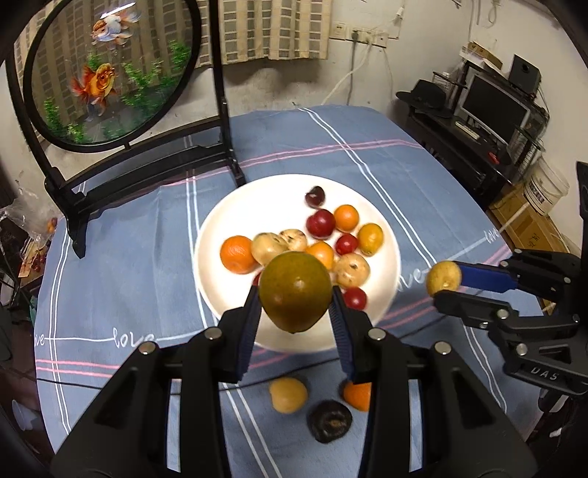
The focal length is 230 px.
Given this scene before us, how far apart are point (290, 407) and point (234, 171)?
341 mm

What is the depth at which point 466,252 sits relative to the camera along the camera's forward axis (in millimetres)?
292

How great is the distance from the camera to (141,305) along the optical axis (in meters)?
0.234

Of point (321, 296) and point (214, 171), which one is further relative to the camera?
point (214, 171)

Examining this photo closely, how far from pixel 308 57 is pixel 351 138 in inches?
21.91

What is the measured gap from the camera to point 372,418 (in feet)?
0.139

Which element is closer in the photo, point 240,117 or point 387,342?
point 387,342

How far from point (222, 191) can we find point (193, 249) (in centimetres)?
12.1

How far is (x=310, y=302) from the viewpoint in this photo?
10.0cm

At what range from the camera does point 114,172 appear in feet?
1.257

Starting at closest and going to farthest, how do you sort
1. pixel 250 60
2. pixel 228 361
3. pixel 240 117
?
pixel 228 361
pixel 240 117
pixel 250 60

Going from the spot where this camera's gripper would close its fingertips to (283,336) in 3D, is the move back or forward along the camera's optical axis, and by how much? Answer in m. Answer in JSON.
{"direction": "forward", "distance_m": 0.088}

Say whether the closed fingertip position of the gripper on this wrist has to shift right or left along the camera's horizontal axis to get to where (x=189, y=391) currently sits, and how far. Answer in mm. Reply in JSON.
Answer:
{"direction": "left", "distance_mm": 29}

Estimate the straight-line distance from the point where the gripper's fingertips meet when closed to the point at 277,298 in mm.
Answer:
32

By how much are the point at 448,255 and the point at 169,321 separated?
40.2cm

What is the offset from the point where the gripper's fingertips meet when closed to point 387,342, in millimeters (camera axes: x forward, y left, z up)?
(-61, -34, -5)

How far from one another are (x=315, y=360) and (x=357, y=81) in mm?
1205

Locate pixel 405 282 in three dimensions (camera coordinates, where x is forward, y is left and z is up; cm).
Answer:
(27.3, -15.1, -6.6)

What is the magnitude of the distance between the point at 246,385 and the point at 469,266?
0.233 metres

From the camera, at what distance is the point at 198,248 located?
25.8 centimetres

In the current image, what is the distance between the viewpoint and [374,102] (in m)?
1.072

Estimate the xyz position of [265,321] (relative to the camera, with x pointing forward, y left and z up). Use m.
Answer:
(0.235, 0.031, -0.098)

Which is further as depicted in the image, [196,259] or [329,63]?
[329,63]

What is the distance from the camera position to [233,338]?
0.252 ft

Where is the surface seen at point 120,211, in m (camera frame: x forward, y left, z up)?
(0.324, 0.318, 0.039)

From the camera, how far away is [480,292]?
0.818 feet

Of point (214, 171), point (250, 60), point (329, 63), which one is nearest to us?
point (214, 171)
